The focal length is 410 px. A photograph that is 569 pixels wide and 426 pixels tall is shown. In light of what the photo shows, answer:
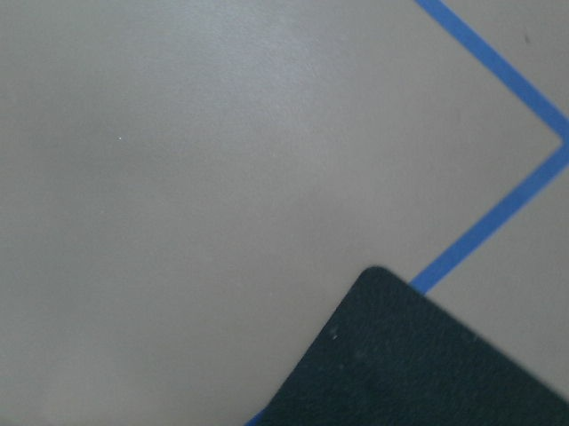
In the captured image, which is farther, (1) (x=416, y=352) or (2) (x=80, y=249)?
(2) (x=80, y=249)

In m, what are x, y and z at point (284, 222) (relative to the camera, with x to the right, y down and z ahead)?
(0.000, 0.006, 0.235)

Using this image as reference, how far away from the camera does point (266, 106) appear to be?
24.2 centimetres

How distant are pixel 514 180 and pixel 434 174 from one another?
0.042m

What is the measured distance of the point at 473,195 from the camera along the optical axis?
8.74 inches

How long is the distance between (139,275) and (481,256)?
0.194 metres

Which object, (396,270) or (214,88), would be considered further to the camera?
(214,88)

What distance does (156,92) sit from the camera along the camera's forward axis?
9.95 inches

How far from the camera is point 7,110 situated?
0.873ft

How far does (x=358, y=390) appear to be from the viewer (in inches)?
8.70

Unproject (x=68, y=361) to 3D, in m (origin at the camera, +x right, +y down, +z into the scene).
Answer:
(-0.131, 0.091, 0.247)

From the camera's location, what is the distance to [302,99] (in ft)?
0.787

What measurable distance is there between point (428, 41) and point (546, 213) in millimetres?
114

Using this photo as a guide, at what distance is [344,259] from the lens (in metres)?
0.229

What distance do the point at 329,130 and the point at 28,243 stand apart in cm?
19.9

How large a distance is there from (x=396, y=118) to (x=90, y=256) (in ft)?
0.653

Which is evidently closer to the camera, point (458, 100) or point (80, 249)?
point (458, 100)

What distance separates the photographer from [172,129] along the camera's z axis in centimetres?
24.9

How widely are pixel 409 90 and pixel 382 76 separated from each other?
1.7 centimetres

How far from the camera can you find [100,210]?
0.824 feet

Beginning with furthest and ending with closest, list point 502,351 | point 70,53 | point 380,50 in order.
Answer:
point 70,53 → point 380,50 → point 502,351

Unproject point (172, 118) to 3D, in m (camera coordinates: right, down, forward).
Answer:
(-0.069, -0.057, 0.250)

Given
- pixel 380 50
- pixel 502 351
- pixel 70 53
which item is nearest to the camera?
pixel 502 351
